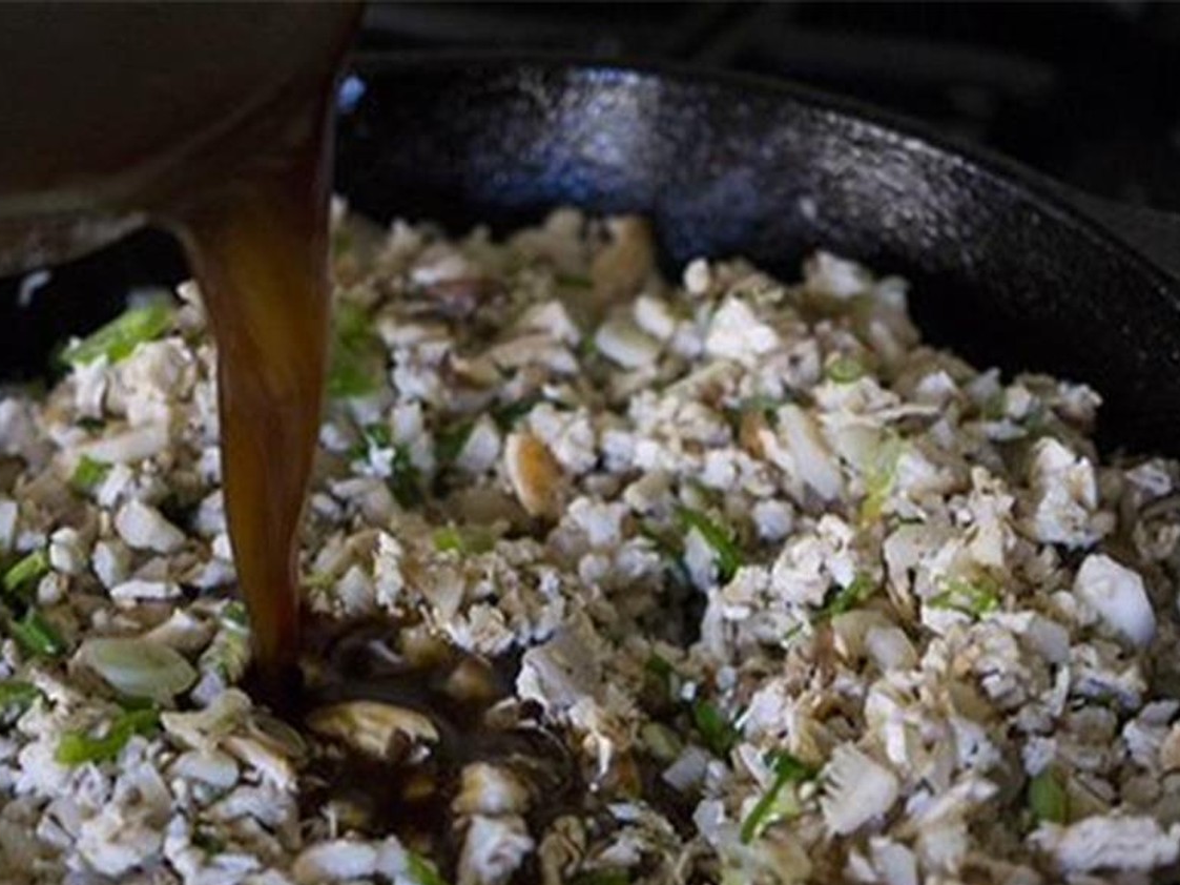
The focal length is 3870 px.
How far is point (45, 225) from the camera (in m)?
0.566
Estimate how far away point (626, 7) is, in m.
0.836
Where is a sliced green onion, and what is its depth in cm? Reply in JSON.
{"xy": [139, 666], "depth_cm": 62.7}
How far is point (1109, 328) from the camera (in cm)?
67.8
